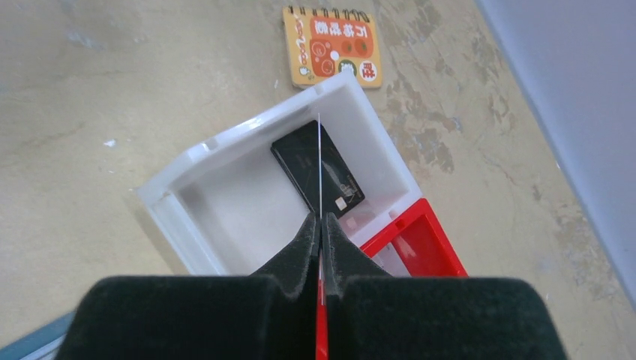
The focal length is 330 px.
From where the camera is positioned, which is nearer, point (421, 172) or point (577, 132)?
point (421, 172)

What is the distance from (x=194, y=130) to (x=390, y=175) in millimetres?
172

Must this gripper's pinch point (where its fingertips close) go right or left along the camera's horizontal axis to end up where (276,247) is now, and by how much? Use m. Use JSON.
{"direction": "left", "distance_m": 0.042}

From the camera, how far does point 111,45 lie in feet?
0.866

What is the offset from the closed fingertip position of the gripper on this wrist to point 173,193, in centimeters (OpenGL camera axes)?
(-10.5, 0.9, -7.9)

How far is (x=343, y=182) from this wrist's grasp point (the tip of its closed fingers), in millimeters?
172

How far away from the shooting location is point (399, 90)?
0.373 metres

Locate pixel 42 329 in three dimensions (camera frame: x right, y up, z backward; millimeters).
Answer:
(-197, -101, -225)

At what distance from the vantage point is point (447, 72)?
40.6 cm

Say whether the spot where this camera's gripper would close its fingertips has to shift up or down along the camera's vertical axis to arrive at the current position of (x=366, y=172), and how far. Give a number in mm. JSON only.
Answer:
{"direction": "up", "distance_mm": 27}

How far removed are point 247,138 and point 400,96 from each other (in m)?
0.213

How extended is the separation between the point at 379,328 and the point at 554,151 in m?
0.550

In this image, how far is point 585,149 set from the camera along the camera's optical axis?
461 millimetres

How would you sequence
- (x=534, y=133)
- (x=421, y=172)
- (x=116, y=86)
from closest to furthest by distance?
(x=116, y=86) < (x=421, y=172) < (x=534, y=133)

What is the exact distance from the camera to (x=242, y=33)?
30.8cm

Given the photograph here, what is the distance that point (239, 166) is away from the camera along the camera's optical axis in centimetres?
29.1

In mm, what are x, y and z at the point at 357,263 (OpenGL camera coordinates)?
(9, -21, -87)

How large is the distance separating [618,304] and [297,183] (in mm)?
525

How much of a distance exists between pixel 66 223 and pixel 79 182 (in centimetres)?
3.1

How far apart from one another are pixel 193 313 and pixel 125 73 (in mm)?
297

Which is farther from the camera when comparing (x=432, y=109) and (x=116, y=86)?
(x=432, y=109)

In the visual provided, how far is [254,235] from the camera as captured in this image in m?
0.289

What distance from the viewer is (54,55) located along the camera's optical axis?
248mm

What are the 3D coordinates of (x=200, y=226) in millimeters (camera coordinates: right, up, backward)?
(-104, -34, -273)

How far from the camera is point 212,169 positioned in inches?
11.04

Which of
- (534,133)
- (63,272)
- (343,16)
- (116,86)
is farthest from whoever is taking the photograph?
(534,133)

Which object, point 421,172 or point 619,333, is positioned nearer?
point 421,172
